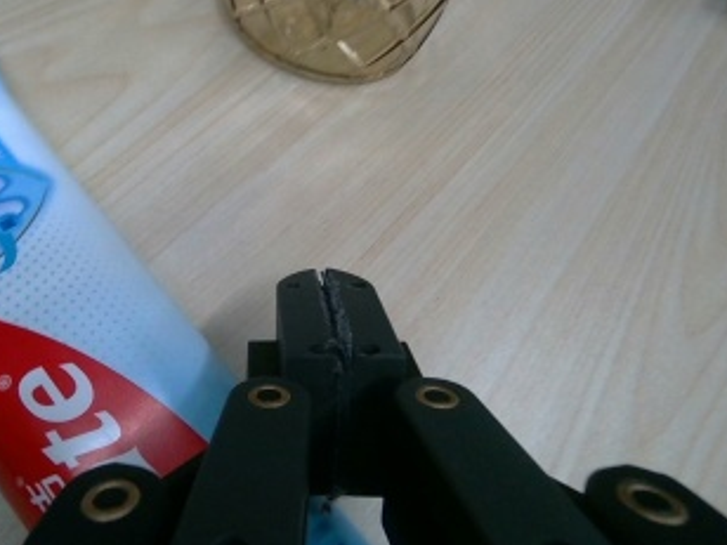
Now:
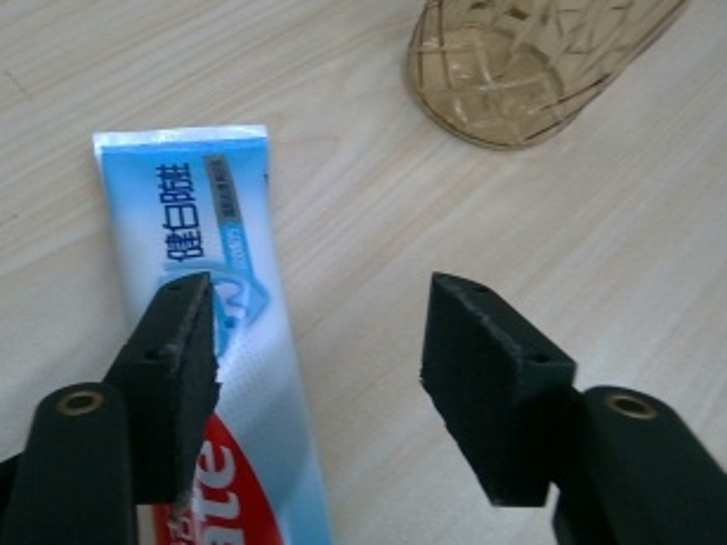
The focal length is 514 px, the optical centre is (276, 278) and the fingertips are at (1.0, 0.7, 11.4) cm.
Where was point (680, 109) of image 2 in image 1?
[546, 37]
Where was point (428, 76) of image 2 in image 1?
out of view
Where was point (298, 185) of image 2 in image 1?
[69, 134]
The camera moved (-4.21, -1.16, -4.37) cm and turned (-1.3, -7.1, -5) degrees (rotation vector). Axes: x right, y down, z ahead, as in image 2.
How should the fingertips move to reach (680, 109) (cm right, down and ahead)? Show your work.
Match in image 1: (546, 37)
Lens distortion: small
With the camera's turn undone = (546, 37) rotated by (1.3, 7.1, 5) degrees = (660, 32)
Disparity in y = 32 - 109 = -77 px
Pixels from centre = 32 - 278 = -246 px
Depth = (focal length · move down - pixels from centre · move ahead) / disparity = (514 · (-1.16) - (-246) · (-4.37)) / (-77) = (-596.24 - 1075.02) / (-77) = -1671.26 / (-77) = 21.7 cm
Right of the camera ≈ 17.3 cm
Down from the camera ≈ -7.3 cm
From the fingertips = (right, down, depth) - fingertips = (17.3, -7.3, 21.7) - (1.0, 0.7, 11.4) = (16.3, -8.0, 10.3) cm
Would closing now pinch that exact spot? no
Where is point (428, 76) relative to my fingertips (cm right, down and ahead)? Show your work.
Match in image 1: out of view, so can't triangulate
Depth ≈ 19.2 cm
Right of the camera = (x - centre x) · depth / focal length = (428 - 276) · 19.2 / 514 = 5.7 cm
Down from the camera = (y - centre y) · depth / focal length = (76 - 278) · 19.2 / 514 = -7.5 cm
From the fingertips = (right, down, depth) - fingertips = (5.7, -7.5, 19.2) - (1.0, 0.7, 11.4) = (4.7, -8.2, 7.8) cm
Would closing now pinch that exact spot? no
